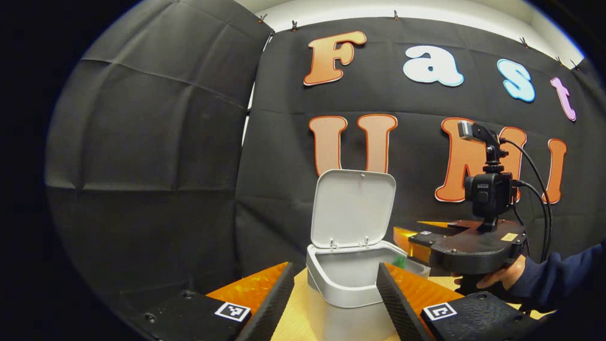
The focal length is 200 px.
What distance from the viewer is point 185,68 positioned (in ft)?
1.94

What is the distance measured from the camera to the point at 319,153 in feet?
2.66

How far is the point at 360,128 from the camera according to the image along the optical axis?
720 mm

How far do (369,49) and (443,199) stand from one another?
2.739 ft

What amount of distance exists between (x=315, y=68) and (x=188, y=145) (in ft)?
2.38

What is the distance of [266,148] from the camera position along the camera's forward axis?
2.992 feet

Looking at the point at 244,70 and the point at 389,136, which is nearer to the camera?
the point at 389,136

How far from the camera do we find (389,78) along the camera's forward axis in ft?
2.22

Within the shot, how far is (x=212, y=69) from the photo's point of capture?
71.9 centimetres

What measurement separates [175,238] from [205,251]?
0.18 meters

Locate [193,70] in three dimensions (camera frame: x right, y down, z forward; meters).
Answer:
(-0.492, -0.480, 0.628)

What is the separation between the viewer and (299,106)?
884 mm

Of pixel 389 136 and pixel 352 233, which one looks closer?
pixel 352 233

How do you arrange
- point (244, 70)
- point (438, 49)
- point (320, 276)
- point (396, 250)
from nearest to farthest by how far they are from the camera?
point (320, 276) → point (396, 250) → point (438, 49) → point (244, 70)

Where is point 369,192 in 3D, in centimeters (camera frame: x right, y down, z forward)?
(16.8, 6.5, 46.6)

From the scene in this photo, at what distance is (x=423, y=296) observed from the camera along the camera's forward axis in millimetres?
72

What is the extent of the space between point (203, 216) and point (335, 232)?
608mm

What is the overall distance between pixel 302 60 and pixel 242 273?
1388 millimetres

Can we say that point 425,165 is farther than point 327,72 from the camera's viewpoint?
No

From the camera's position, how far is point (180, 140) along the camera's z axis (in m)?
0.65

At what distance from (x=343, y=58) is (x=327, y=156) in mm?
571

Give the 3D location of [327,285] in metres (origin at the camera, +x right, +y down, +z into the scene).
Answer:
(0.033, 0.219, 0.269)

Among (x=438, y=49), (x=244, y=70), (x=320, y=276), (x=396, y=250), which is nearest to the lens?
(x=320, y=276)
